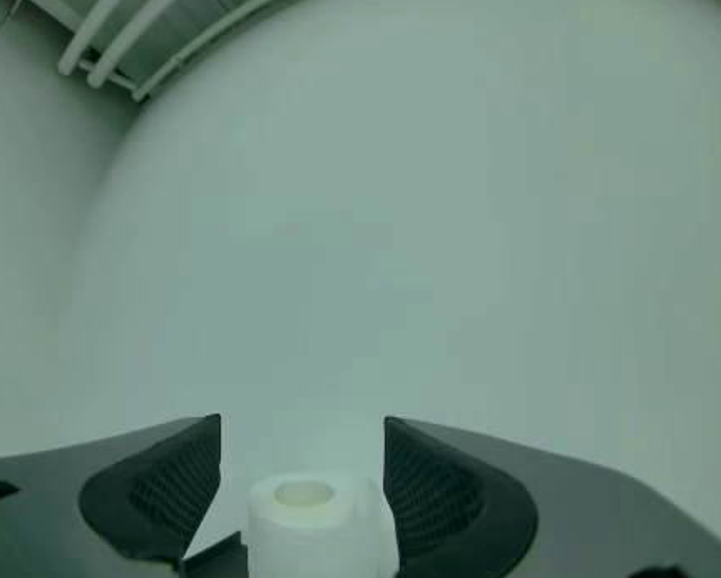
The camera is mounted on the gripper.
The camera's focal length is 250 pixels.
Comparing how far the surface at <104, 411> and the surface at <206, 138> are from the camera, the farther is the surface at <206, 138>.
Measured from the camera, the surface at <173, 357> is 25.8 cm away.
Of the surface at <315, 248> and the surface at <429, 362>, the camera is farther from the surface at <315, 248>.
The surface at <141, 238> is at a depth of 37.4 cm.
